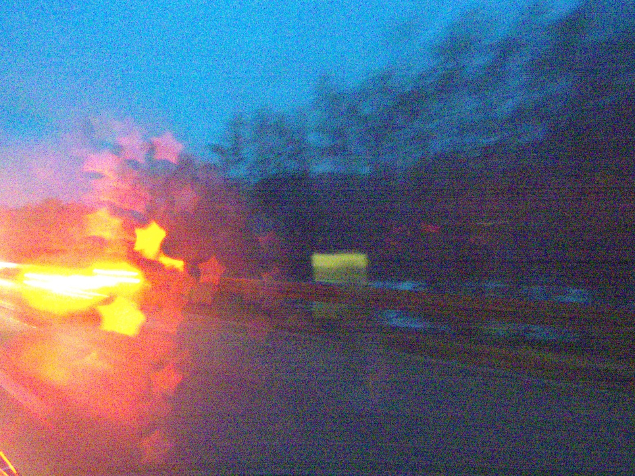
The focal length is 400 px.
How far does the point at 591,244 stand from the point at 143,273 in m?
21.9

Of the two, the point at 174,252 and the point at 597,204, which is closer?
the point at 597,204

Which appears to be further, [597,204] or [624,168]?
[597,204]

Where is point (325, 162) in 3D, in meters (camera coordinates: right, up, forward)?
(0.59, 6.42, 34.71)

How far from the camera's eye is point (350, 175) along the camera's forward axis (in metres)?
32.9

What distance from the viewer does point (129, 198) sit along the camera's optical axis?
54.0m

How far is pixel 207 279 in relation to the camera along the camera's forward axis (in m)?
8.70

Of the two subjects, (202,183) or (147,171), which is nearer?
(202,183)

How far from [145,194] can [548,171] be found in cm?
4677

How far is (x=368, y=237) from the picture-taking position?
104 ft

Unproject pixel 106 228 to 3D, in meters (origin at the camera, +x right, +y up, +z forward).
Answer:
(-26.35, 1.19, 47.53)

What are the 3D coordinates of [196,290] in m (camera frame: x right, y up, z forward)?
(-2.82, -1.19, 9.00)

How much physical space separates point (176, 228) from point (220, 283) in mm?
33551

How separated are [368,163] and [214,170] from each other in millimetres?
18005

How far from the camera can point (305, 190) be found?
4155 cm

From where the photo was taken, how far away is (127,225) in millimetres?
45323

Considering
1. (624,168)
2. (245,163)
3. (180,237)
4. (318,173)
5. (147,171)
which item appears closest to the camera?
(624,168)

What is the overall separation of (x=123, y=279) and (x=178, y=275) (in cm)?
300

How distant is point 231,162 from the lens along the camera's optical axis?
1355 inches

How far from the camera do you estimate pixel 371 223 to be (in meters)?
34.2

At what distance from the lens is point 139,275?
6596mm

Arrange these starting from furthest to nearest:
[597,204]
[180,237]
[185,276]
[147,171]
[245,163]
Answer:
1. [147,171]
2. [180,237]
3. [245,163]
4. [597,204]
5. [185,276]

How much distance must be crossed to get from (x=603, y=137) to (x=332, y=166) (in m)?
23.5
